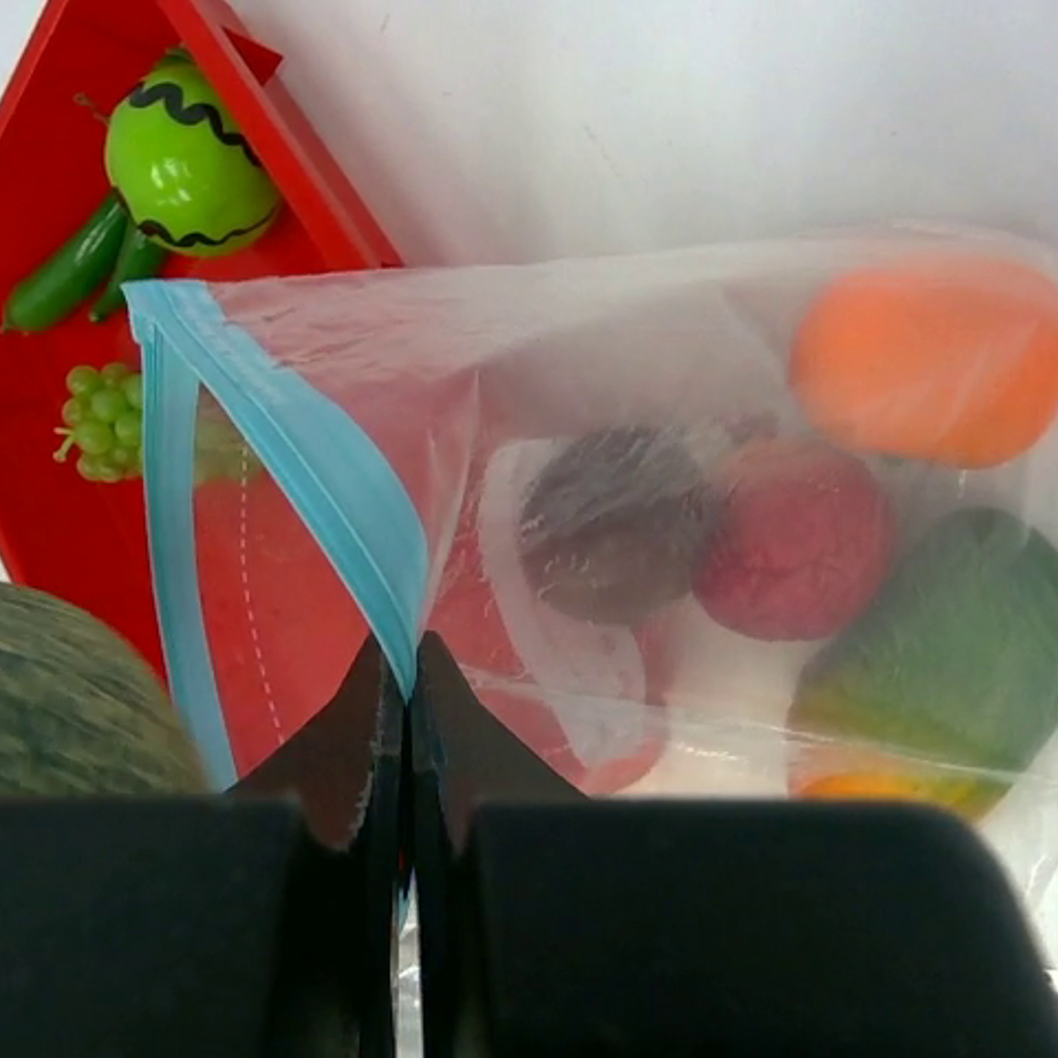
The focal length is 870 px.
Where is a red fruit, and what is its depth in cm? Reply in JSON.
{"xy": [794, 541], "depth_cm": 31.1}
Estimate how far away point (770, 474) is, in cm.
31.8
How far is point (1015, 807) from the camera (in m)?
0.296
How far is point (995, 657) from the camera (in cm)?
29.5
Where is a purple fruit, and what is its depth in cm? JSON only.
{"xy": [618, 519], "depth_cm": 33.0}
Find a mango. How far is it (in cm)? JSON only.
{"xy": [948, 651], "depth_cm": 30.1}
